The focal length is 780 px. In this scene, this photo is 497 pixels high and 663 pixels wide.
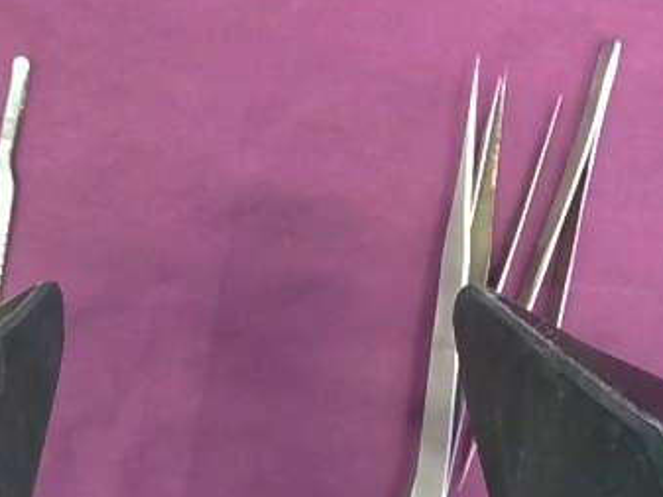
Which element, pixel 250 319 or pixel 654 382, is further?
pixel 250 319

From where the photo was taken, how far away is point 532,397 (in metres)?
0.11

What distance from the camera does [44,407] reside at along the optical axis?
5.23 inches

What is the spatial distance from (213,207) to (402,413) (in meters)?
0.08

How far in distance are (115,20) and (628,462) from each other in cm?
17.2

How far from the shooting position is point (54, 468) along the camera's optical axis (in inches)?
8.68

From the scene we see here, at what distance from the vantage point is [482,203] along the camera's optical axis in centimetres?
21.6

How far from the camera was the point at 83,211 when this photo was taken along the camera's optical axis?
21.0cm

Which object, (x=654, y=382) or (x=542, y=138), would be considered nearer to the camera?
(x=654, y=382)

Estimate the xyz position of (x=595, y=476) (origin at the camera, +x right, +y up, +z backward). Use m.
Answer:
(0.030, -0.026, -0.091)

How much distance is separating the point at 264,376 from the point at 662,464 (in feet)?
0.50

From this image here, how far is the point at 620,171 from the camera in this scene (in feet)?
0.72

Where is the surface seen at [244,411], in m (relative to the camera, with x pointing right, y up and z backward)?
(-0.025, -0.046, -0.221)

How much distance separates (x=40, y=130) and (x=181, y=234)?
4.9 centimetres

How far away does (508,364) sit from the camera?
121mm

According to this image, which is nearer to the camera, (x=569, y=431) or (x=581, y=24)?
(x=569, y=431)

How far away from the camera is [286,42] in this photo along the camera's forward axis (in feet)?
0.68

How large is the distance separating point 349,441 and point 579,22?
0.13 metres

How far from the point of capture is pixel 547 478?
0.347 ft

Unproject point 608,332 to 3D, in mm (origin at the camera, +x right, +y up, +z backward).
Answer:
(77, -23, -225)

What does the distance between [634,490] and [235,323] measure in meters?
0.15
